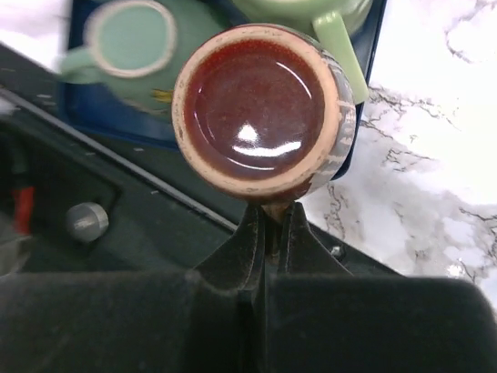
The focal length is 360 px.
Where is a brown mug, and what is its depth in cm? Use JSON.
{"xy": [264, 112], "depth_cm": 9.4}
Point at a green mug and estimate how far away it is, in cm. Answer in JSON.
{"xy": [140, 39], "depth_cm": 19.1}
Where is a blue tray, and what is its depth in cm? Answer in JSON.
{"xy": [89, 108], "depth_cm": 26.4}
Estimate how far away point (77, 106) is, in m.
0.265
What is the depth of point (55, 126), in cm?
27.9
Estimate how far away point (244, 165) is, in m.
0.095
